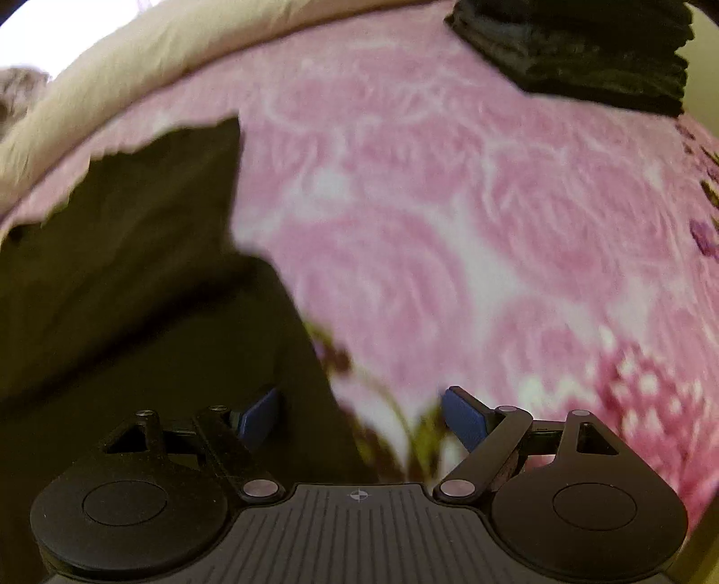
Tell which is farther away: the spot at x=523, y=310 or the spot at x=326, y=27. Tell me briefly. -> The spot at x=326, y=27 is farther.
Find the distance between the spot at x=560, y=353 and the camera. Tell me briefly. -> It's about 6.5 in away.
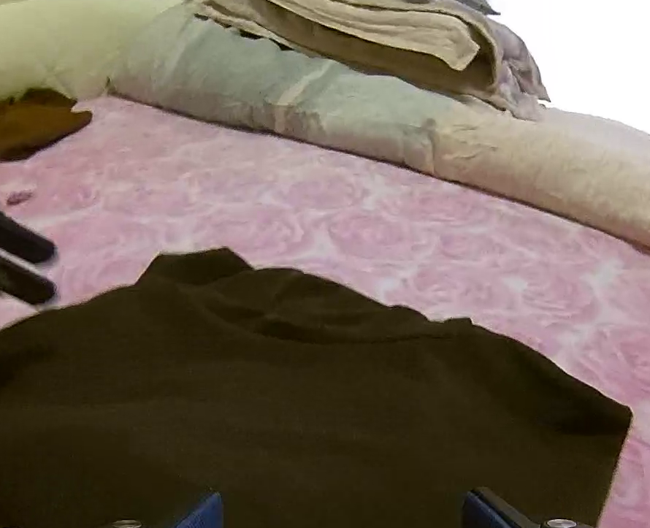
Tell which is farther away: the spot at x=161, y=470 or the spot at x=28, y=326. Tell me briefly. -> The spot at x=28, y=326 is farther.
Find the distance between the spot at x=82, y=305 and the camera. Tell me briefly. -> It's about 12.6 in away.
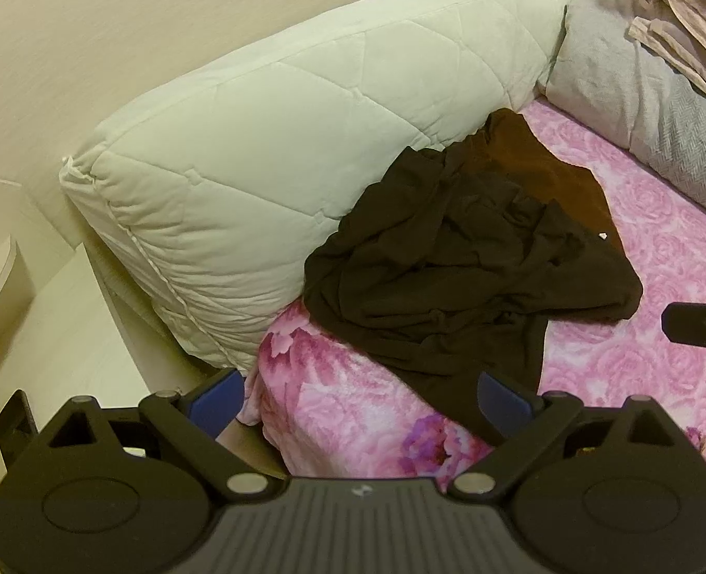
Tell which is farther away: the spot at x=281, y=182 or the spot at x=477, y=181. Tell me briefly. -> The spot at x=477, y=181 is farther.
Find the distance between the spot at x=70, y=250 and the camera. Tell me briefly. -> It's about 16.6 in away.
